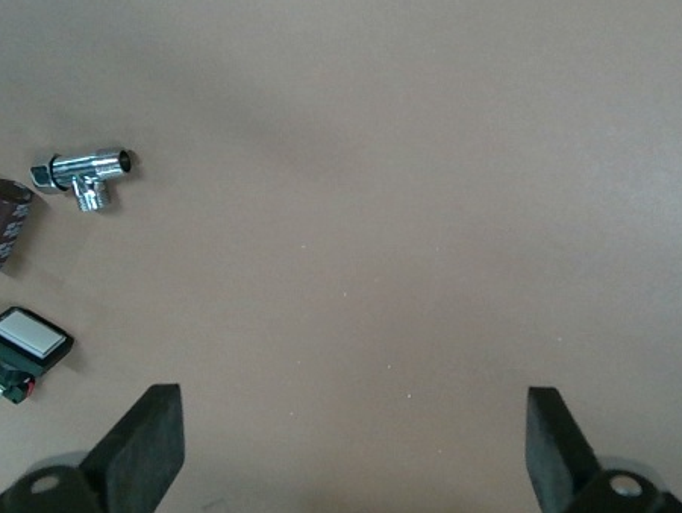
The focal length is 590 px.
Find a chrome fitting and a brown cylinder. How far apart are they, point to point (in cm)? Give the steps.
Chrome fitting: at (58, 175), depth ≈ 37.0 cm
Brown cylinder: at (0, 207), depth ≈ 37.4 cm
Difference across the image ≈ 4.5 cm
Depth difference = 37.4 − 37.0 = 0.4 cm
Straight-line distance = √(difference across the image² + depth difference²) = √(4.5² + 0.4²) = 4.5 cm
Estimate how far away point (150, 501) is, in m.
0.132
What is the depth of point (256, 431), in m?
0.420
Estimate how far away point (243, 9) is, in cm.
36.2
